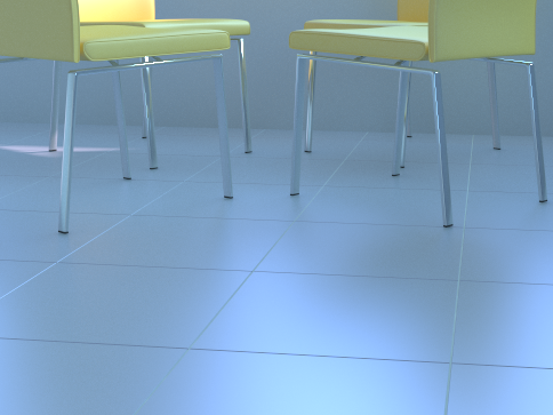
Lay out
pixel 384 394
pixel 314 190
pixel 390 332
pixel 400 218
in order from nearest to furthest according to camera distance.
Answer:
pixel 384 394 → pixel 390 332 → pixel 400 218 → pixel 314 190

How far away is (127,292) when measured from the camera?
64.4 inches

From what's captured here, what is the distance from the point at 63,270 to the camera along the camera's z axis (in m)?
1.77

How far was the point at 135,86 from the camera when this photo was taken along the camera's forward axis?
3.55 meters

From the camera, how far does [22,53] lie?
2.06 m

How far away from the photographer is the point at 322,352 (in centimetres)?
135

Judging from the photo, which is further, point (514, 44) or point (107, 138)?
point (107, 138)

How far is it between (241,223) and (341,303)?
22.8 inches

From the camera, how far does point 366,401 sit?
1188 mm

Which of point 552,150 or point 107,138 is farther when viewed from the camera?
point 107,138

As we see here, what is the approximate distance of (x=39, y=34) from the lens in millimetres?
2025

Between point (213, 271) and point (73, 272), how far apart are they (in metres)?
0.24

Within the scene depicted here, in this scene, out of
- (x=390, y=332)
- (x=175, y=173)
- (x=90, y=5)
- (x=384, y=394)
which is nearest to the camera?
(x=384, y=394)

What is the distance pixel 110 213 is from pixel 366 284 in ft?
2.46

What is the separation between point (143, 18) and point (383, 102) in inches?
32.7

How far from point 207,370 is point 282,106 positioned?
87.9 inches

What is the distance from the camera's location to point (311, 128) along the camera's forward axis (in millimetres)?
2971

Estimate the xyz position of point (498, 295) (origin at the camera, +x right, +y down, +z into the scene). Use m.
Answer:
(0.35, 0.14, 1.59)

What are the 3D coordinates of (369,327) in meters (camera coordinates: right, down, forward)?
(0.13, 0.17, 1.45)

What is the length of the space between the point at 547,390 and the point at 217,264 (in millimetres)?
735

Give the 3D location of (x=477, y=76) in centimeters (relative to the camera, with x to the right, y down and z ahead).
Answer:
(66, -43, 330)

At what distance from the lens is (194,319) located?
150 cm

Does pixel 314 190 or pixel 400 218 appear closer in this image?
pixel 400 218
